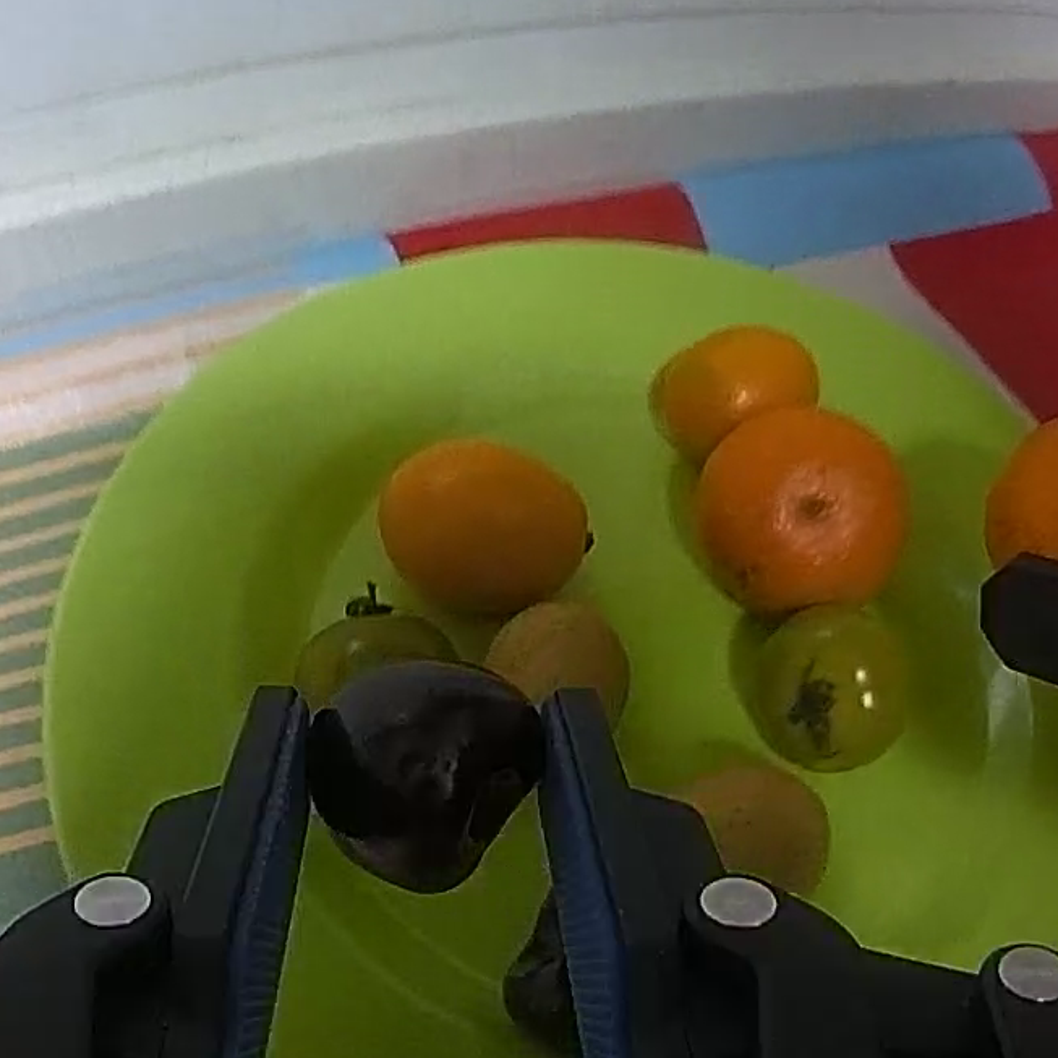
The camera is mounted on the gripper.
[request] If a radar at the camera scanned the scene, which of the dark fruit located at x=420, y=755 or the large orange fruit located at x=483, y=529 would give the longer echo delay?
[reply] the large orange fruit
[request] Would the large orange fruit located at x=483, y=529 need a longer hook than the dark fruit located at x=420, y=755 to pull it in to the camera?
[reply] yes
